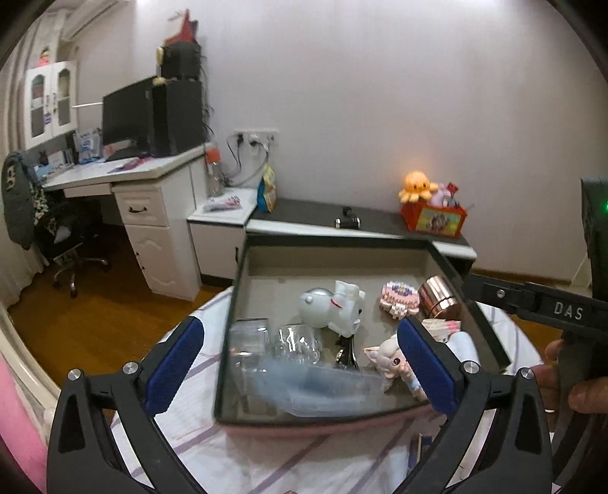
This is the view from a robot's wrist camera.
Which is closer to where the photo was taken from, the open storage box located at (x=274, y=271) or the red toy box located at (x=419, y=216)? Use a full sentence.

Of the open storage box located at (x=274, y=271) and the red toy box located at (x=419, y=216), the one in front from the camera's view is the open storage box.

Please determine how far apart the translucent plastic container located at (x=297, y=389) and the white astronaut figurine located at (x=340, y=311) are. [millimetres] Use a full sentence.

The translucent plastic container located at (x=297, y=389) and the white astronaut figurine located at (x=340, y=311) are 86 millimetres apart.

